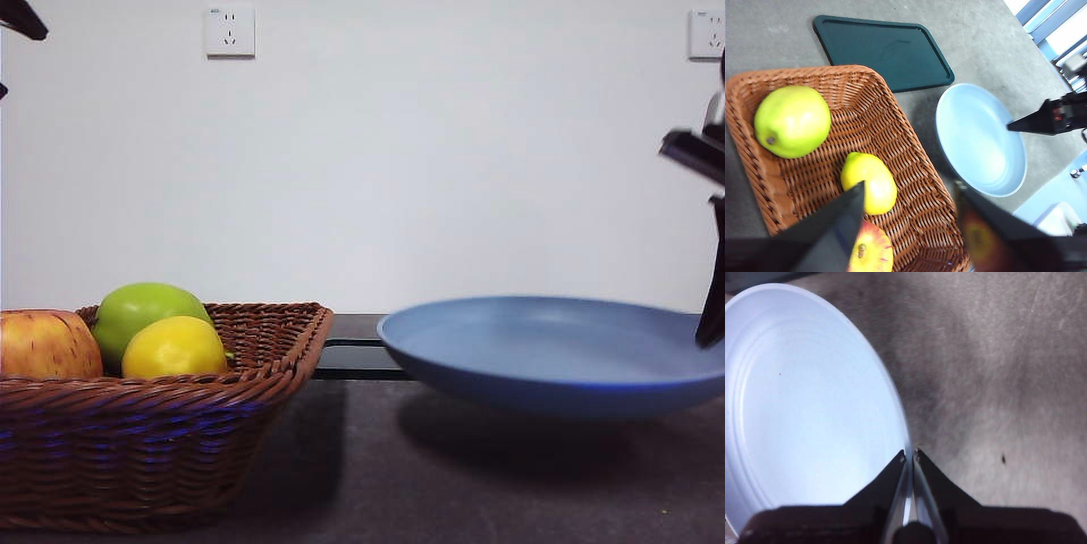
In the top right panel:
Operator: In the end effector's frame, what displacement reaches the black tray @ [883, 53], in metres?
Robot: 0.052 metres to the left, then 0.047 metres up, then 0.408 metres forward
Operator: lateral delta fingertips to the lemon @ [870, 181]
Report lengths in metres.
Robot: 0.045 metres to the left
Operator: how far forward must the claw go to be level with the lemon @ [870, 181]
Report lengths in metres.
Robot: around 0.144 metres
